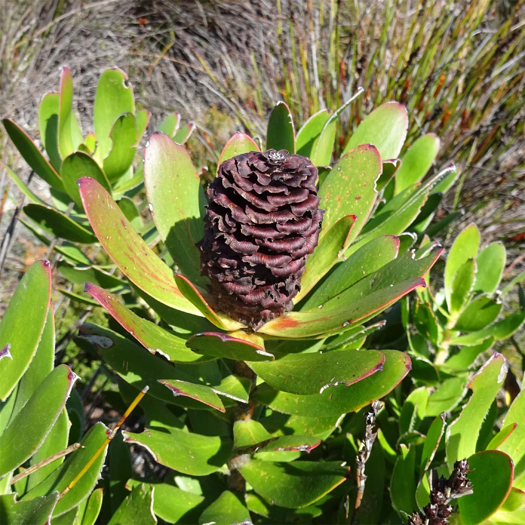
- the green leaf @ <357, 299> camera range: 22.6 cm
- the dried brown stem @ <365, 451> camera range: 21.7 cm
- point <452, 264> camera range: 31.1 cm
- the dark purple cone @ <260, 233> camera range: 21.4 cm
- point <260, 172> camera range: 21.5 cm
